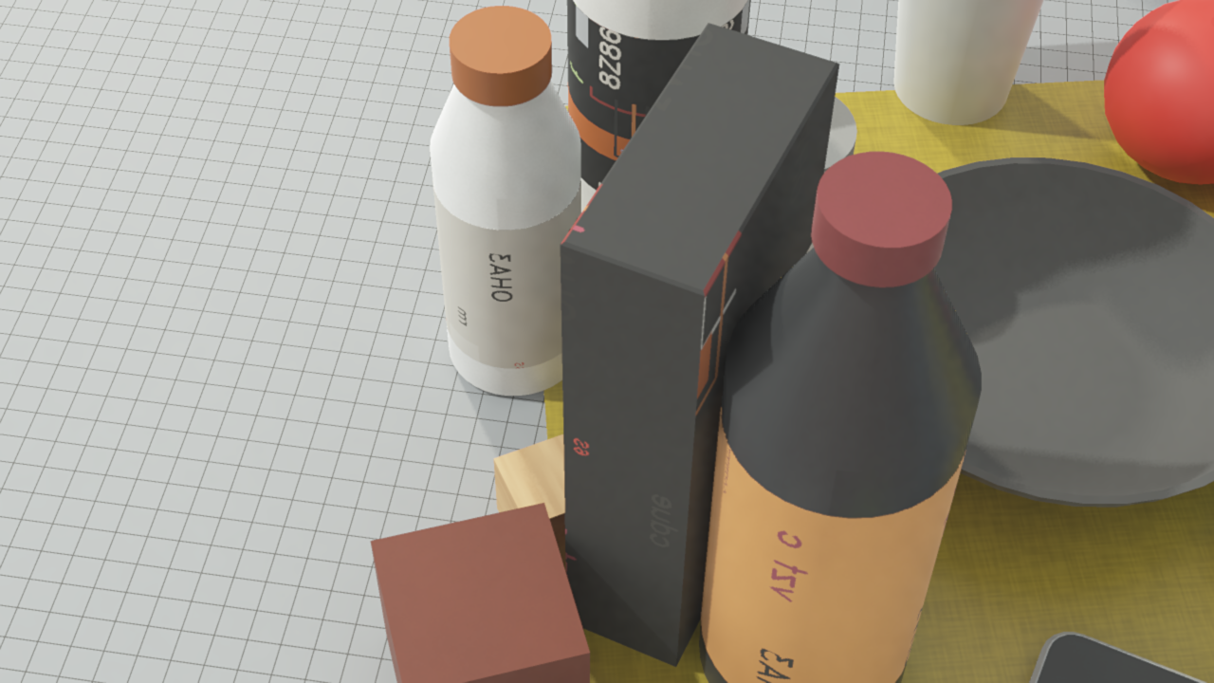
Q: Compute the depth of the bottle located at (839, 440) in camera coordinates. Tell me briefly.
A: The depth is 41.9 centimeters.
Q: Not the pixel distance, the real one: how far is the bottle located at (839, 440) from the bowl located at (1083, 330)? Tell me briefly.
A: Looks like 23.8 centimeters.
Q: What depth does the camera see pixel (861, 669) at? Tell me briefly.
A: That's 49.8 centimeters.
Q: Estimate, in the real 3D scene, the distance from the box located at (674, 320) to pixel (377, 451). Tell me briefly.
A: I get 20.4 centimeters.
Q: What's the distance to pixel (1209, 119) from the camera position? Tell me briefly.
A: It's roughly 63.3 centimeters from the lens.
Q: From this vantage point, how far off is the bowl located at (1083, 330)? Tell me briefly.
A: Roughly 62.6 centimeters.
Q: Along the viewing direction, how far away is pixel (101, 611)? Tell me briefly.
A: About 55.7 centimeters.
